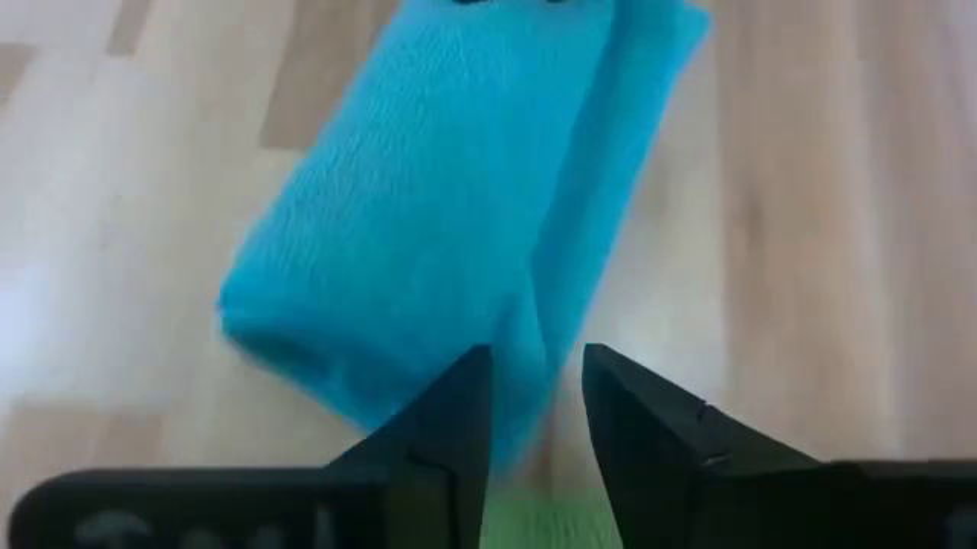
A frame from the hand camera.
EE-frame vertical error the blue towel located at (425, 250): 2.0 cm up
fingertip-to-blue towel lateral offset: 2.6 cm to the left
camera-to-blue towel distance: 11.8 cm
